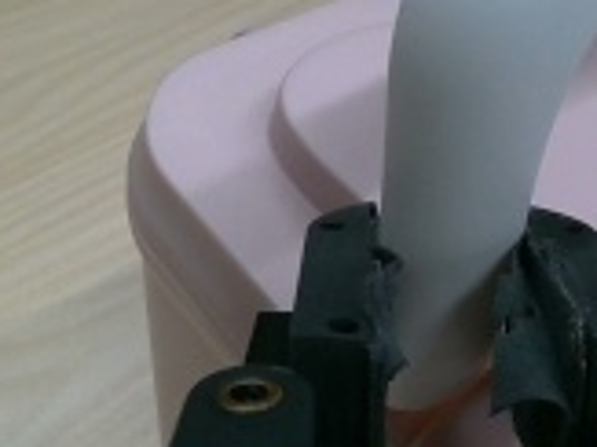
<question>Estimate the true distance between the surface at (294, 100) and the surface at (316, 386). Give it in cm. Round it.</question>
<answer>8 centimeters</answer>
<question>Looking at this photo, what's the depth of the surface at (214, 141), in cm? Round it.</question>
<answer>15 centimeters</answer>
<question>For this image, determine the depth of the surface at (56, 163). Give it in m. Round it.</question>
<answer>0.33 meters</answer>
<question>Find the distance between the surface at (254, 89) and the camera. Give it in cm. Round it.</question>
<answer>16 centimeters</answer>
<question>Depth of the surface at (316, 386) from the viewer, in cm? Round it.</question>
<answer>8 centimeters</answer>
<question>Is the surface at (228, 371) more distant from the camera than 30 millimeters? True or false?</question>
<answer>true</answer>
